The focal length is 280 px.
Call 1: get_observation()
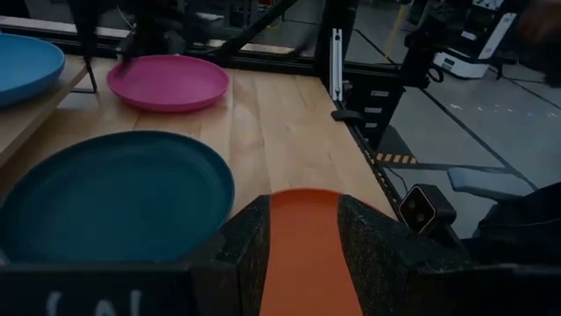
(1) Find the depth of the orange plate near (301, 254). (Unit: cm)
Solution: 28
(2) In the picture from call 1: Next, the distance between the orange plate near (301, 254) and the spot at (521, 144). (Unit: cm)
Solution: 284
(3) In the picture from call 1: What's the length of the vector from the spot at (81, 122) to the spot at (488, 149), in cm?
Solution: 255
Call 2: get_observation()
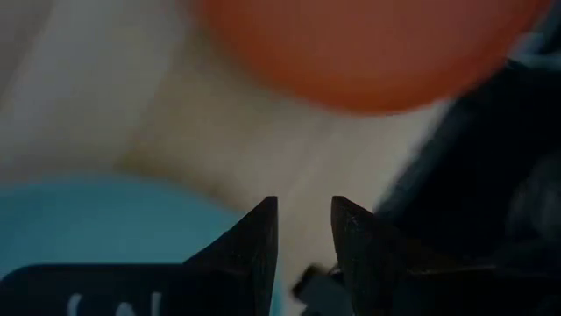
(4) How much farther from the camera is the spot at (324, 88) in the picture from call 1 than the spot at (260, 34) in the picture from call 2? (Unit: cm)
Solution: 49
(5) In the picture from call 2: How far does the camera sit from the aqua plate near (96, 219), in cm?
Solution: 14
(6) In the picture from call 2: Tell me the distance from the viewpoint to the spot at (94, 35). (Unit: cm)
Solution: 12
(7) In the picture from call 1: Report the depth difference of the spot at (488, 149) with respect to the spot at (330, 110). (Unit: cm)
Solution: 161
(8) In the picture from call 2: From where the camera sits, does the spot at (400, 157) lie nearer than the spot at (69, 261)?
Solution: no
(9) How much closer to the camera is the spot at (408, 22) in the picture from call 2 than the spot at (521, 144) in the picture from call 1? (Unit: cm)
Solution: 218
